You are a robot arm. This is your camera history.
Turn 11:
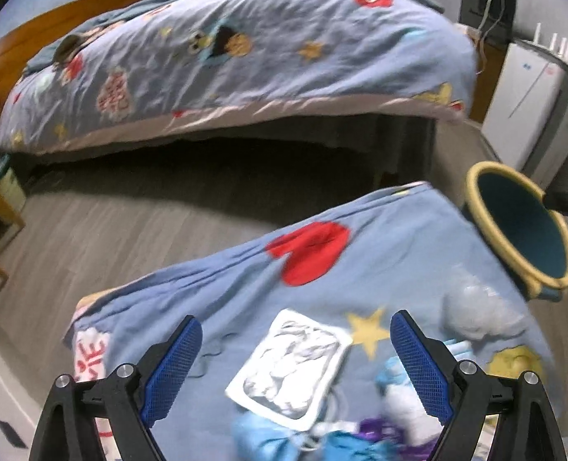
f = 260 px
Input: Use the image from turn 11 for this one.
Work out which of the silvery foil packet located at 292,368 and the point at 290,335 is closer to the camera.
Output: the silvery foil packet located at 292,368
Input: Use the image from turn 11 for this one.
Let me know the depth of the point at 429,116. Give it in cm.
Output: 31.9 cm
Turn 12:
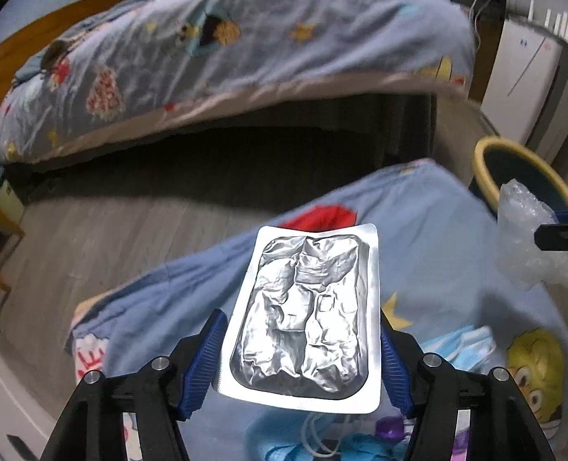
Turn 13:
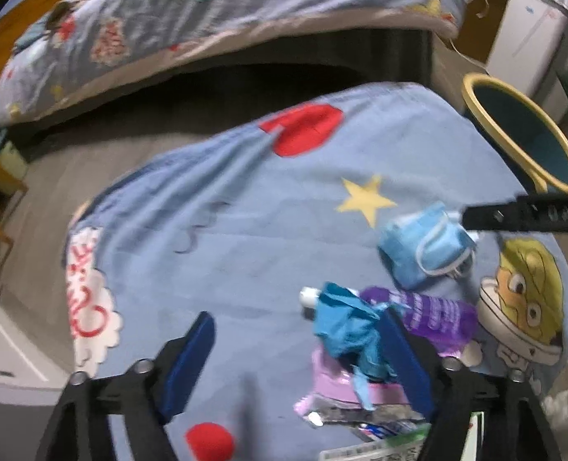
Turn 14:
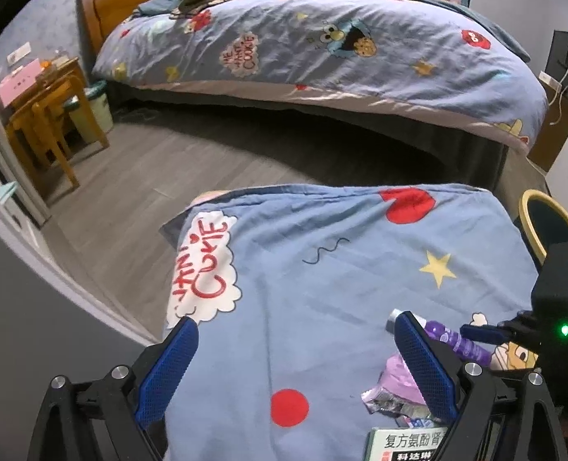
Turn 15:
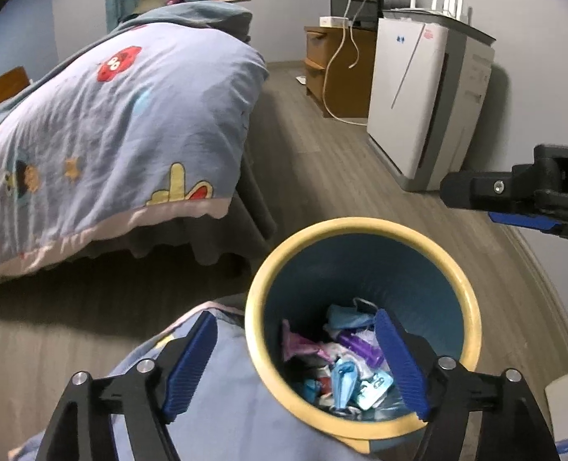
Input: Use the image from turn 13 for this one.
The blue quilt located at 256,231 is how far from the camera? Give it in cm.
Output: 20.7 cm
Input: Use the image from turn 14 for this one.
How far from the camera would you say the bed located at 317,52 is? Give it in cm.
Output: 54.0 cm
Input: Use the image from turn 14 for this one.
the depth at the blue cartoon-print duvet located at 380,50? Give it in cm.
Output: 45.9 cm
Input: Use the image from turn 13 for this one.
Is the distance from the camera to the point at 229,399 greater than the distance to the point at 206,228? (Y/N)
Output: N
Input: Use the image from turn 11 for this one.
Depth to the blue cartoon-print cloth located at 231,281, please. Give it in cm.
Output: 23.5 cm
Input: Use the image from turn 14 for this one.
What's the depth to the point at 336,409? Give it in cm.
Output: 18.2 cm
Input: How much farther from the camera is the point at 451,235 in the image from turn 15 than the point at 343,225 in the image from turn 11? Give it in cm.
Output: 37.1 cm
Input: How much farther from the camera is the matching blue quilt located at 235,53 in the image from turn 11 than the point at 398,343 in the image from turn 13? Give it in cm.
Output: 33.2 cm
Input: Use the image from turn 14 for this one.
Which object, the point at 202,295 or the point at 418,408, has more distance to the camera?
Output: the point at 202,295
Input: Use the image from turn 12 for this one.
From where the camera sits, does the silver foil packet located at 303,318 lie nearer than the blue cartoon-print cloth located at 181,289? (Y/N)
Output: Y
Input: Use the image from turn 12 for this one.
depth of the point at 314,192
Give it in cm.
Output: 61.0 cm
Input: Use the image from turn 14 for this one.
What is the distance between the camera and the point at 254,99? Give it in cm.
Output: 72.5 cm
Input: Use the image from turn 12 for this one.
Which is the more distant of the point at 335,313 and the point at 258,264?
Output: the point at 258,264
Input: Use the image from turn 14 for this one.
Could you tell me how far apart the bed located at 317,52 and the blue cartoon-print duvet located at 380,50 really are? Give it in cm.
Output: 16.4 cm
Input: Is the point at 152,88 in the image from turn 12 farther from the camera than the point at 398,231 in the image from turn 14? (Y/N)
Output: Y
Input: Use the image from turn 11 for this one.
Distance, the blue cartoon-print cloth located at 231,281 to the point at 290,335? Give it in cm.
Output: 7.6 cm
